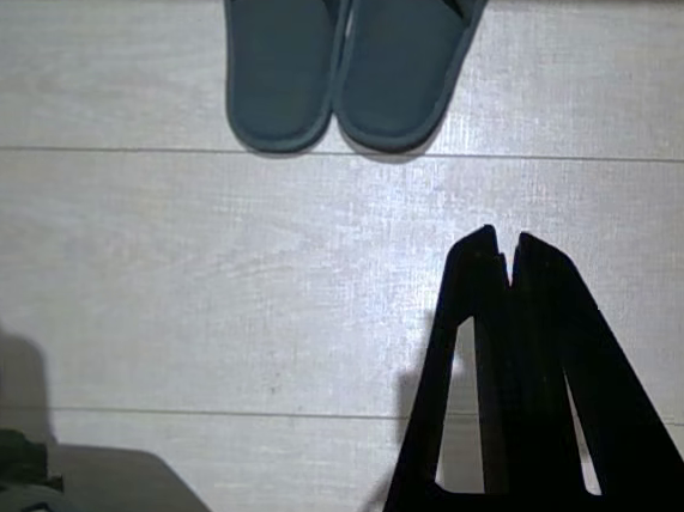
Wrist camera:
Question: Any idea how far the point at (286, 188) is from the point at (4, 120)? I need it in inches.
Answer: 8.7 inches

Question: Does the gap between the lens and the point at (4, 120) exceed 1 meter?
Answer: No

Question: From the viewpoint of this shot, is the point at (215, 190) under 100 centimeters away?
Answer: Yes

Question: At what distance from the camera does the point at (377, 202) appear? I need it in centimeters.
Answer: 58.0 centimeters

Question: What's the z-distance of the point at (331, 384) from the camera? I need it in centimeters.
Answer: 57.5 centimeters

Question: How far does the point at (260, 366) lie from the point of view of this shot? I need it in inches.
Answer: 23.0 inches

